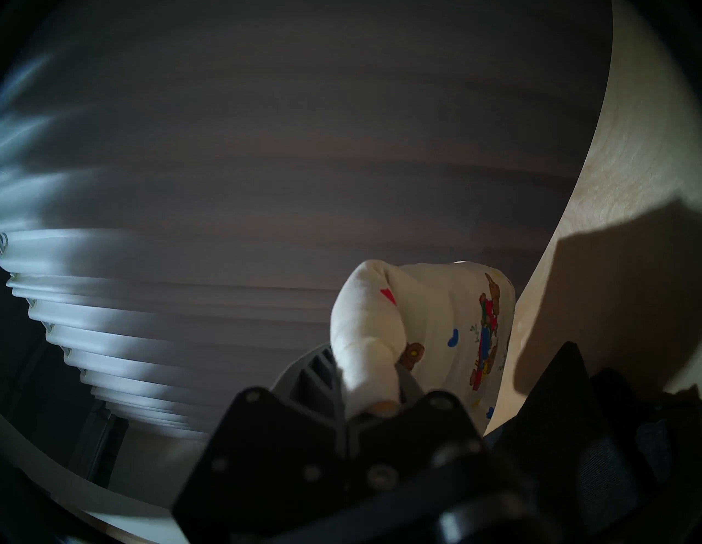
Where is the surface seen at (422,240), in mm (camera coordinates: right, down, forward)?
(248, -98, 870)

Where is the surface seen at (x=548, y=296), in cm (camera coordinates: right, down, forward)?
(22.7, 2.9, 27.7)

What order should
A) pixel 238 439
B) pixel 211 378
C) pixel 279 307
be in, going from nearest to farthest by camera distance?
pixel 238 439 → pixel 279 307 → pixel 211 378

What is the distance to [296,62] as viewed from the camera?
0.569 m

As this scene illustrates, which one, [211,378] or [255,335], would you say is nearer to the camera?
[255,335]

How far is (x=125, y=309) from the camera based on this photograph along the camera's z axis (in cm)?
105.8

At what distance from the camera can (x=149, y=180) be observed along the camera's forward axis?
747mm

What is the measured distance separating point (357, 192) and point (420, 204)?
0.637 ft

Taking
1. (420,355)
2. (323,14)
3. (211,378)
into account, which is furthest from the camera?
(211,378)

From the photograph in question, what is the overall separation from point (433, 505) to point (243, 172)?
830mm

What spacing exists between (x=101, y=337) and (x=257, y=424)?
1.718 metres

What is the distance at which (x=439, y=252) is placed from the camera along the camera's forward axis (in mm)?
894

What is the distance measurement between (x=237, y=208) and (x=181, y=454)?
236.5cm

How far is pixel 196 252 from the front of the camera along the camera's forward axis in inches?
35.43

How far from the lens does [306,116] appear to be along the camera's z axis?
25.56 inches

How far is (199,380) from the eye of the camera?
1.366 m

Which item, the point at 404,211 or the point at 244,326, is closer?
the point at 404,211

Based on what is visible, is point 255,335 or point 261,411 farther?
point 255,335

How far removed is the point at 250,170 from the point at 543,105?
828 mm

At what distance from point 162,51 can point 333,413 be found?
0.866 meters

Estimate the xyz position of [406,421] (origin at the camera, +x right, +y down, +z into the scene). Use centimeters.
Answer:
(1.6, 4.0, 6.7)

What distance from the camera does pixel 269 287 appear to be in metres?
0.983

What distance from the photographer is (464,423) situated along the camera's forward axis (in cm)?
6.5
